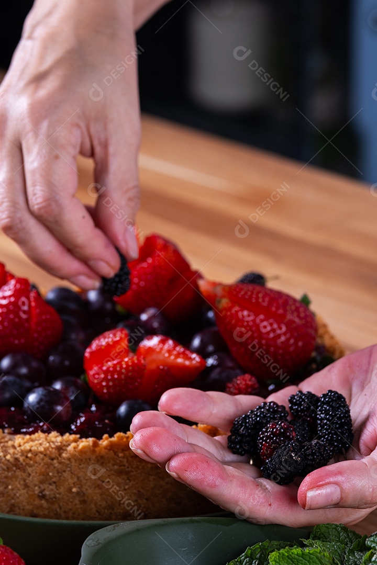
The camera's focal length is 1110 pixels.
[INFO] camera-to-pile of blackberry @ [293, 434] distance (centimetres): 46.4
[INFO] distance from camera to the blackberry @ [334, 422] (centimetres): 46.7
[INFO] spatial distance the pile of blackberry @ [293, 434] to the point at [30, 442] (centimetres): 11.5
